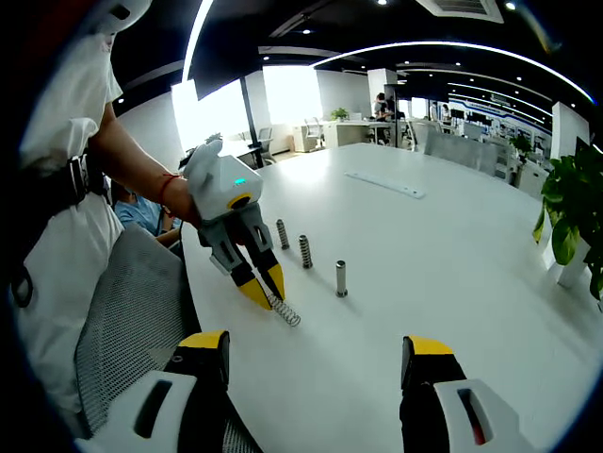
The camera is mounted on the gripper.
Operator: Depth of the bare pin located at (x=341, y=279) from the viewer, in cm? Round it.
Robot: In camera coordinates, the bare pin located at (x=341, y=279) has a depth of 25 cm.
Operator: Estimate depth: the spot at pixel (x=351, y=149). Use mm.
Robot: Along the camera's viewing axis, the spot at pixel (x=351, y=149) is 1059 mm out.
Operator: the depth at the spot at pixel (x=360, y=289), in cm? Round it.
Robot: Seen from the camera, the spot at pixel (x=360, y=289) lies at a depth of 28 cm.
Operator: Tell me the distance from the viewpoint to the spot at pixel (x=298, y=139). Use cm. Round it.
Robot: The camera sees the spot at pixel (x=298, y=139) at a depth of 449 cm.
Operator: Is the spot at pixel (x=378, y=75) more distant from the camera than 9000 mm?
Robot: No
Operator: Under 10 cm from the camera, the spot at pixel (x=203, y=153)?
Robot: No
